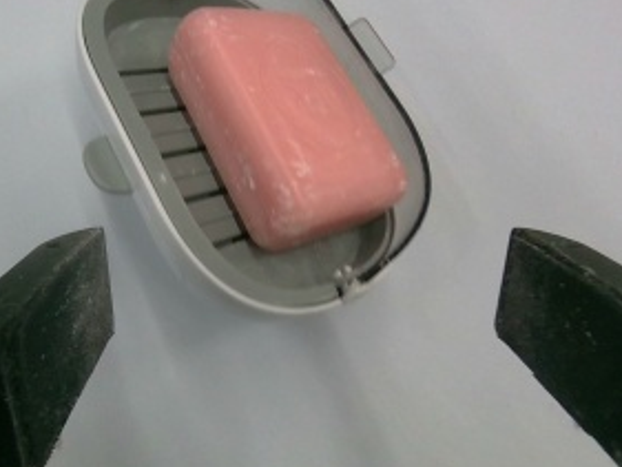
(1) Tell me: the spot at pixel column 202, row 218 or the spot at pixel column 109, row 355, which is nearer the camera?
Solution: spot at pixel column 202, row 218
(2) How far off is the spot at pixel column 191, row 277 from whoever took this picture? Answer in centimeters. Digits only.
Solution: 12.4
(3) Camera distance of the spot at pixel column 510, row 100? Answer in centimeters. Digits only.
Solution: 22.0
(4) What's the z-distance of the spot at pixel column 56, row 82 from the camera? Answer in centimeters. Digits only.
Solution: 19.8
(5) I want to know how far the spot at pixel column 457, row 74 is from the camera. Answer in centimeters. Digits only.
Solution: 22.1
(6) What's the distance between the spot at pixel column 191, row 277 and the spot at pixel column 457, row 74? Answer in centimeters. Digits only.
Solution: 16.0
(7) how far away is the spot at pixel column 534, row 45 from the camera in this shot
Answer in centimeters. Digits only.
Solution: 23.1
